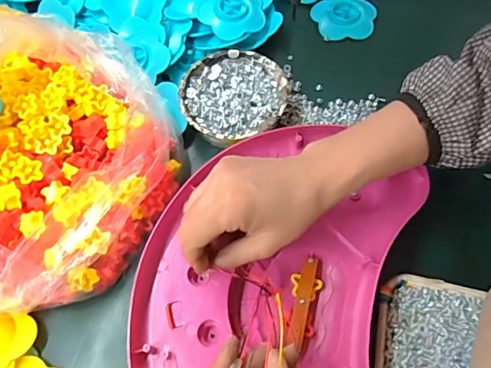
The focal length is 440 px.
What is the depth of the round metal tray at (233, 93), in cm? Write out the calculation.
Endpoints: (178, 93), (289, 93)
Actual span: about 12.1 cm
Span in pixels = 289 - 178 = 111 px
Distance = focal length * actual span / span in pixels = 440 * 12.1 / 111 = 48.0 cm
